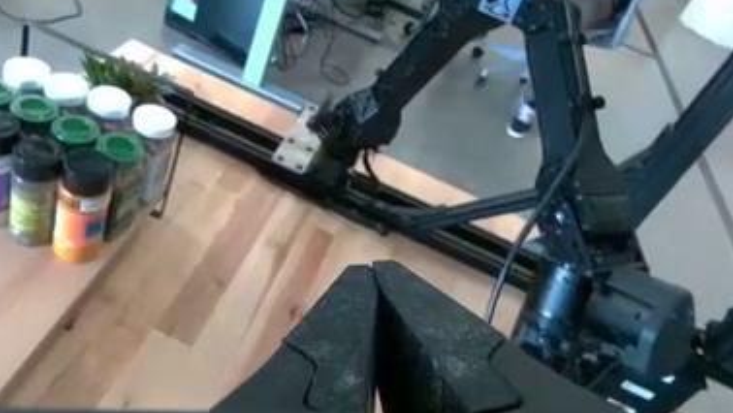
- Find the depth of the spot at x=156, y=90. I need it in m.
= 0.786
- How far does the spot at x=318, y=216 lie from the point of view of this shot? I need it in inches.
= 34.2
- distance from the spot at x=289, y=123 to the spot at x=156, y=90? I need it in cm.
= 26.1
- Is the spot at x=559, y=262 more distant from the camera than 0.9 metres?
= no
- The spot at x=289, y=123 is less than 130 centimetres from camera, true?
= yes
